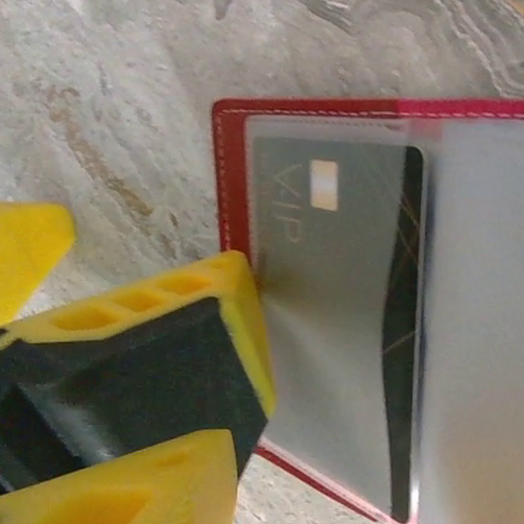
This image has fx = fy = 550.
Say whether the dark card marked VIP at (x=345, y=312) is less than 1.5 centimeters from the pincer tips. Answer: No
